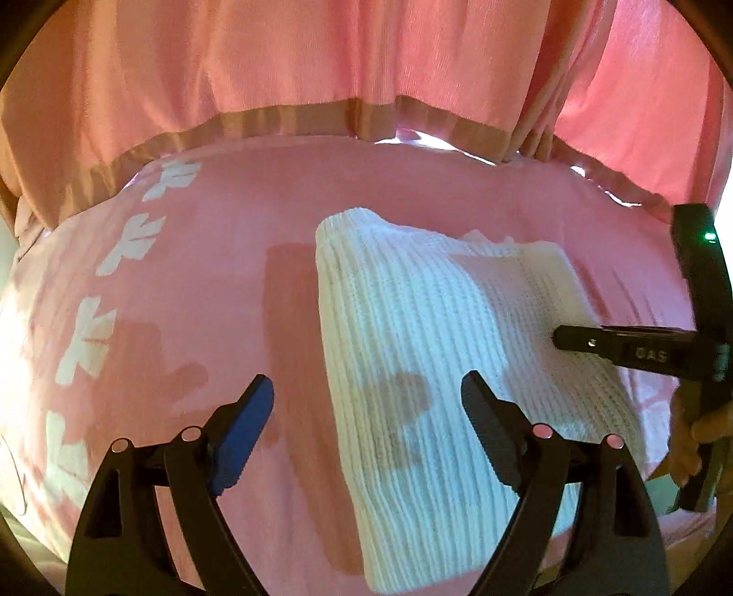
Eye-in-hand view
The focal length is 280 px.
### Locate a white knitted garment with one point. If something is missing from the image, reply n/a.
[412, 348]

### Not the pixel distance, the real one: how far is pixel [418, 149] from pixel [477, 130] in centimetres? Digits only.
11.4

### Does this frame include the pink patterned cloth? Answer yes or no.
yes

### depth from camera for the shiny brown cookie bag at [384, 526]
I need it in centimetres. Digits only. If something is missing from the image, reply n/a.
n/a

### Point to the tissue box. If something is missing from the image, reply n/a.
n/a

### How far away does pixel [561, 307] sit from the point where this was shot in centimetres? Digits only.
19.4

